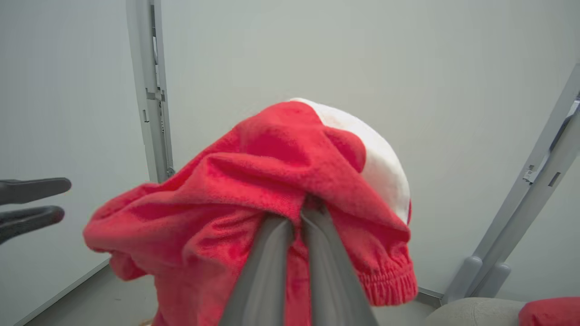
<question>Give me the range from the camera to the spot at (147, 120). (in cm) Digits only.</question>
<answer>62.4</answer>
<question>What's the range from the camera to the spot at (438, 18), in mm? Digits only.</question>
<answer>425</answer>
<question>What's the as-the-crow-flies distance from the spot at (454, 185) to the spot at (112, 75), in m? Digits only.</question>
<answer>0.861</answer>
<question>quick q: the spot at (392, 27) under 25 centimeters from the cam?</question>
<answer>No.</answer>
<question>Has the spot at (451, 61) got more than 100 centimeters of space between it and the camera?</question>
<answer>No.</answer>
